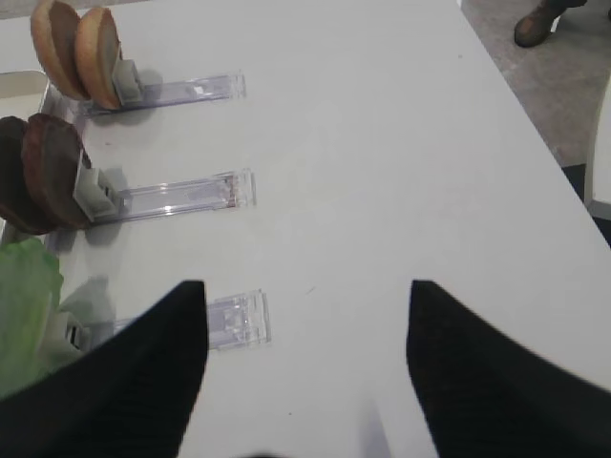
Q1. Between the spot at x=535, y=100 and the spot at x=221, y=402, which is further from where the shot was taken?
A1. the spot at x=535, y=100

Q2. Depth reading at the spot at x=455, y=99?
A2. about 475 mm

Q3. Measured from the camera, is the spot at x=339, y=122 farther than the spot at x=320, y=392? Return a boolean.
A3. true

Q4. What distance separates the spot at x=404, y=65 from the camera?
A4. about 513 mm

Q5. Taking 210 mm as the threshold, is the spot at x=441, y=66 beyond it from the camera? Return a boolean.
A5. true

